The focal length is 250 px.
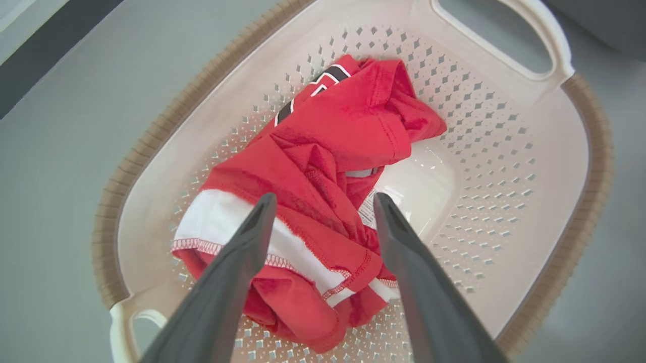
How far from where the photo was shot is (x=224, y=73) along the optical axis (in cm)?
16.4

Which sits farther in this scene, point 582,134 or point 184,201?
point 184,201

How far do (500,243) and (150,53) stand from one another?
446mm

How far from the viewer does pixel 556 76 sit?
147 mm

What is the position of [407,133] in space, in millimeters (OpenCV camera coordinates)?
(74, -54, 216)

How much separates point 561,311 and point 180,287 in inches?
15.96

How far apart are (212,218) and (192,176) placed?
59 mm

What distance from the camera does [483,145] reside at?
218 mm

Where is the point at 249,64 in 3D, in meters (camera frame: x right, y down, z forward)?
(-0.055, -0.094, 0.173)

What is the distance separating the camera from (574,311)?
0.889 feet

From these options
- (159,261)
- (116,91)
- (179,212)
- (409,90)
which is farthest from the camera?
(116,91)

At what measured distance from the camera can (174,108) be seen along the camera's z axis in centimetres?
15.3

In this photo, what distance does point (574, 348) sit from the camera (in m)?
0.264

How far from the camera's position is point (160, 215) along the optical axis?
0.587 ft

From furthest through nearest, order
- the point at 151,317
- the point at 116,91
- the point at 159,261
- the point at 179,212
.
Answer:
the point at 116,91 → the point at 179,212 → the point at 159,261 → the point at 151,317

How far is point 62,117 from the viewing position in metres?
0.298

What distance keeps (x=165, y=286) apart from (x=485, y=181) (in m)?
0.272

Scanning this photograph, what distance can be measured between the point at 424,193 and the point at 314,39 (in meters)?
0.198

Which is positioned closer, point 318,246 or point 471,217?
point 318,246

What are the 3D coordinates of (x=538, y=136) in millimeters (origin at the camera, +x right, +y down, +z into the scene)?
(155, -41, 169)

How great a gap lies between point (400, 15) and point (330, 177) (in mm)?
140

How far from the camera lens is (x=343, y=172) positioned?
0.226 m

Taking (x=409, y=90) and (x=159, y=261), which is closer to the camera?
(x=159, y=261)
